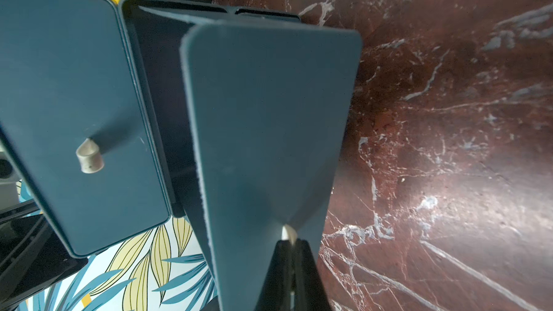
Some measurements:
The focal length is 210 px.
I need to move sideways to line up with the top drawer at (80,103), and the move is 141 mm to the left.
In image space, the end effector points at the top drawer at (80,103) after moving up.
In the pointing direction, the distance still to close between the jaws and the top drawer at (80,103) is 68 mm.
